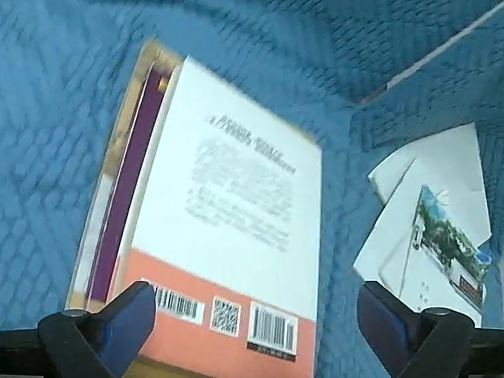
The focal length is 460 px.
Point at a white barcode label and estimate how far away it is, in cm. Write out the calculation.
Position in the image: (274, 330)
Edges: (267, 349), (278, 311)
Span in pixels = sqrt((278 - 267)^2 + (349 - 311)^2) = 40 px
Actual span ≈ 2.7 cm
Distance from the camera = focal length * actual span / span in pixels = 460 * 2.7 / 40 = 31.1 cm
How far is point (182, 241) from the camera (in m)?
0.281
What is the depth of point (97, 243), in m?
0.277
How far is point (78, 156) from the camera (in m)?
0.304
